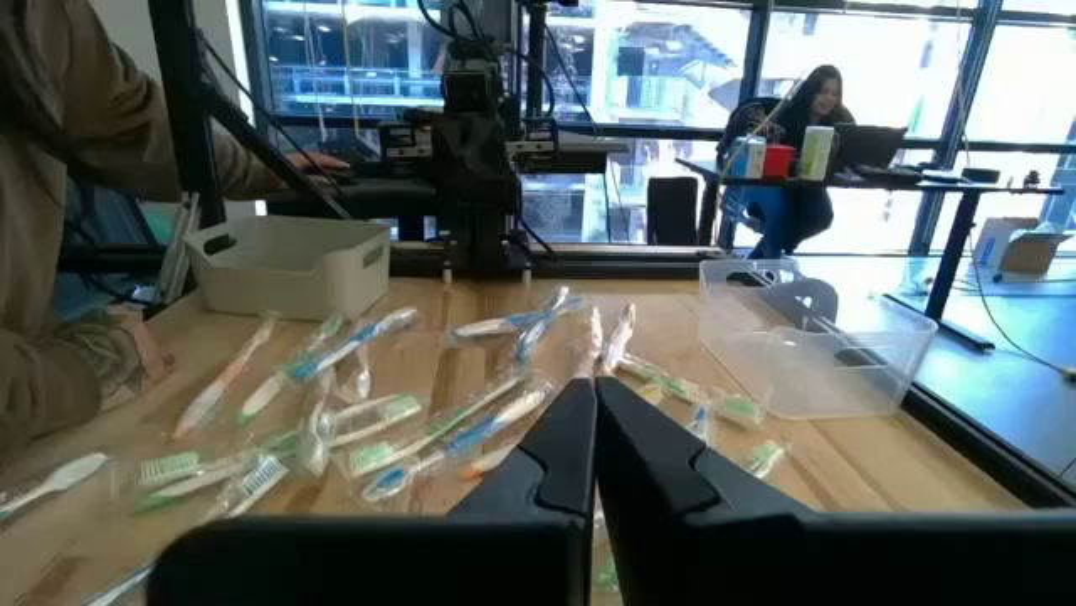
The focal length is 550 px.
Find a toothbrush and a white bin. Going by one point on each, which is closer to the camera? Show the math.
Toothbrush: pixel (76, 470), depth ≈ 34.3 cm
White bin: pixel (819, 372), depth ≈ 42.8 cm
Compare the depths: 34.3 < 42.8
Closer: toothbrush
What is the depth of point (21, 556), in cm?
28.8
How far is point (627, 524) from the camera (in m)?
0.077
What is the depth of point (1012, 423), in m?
2.074
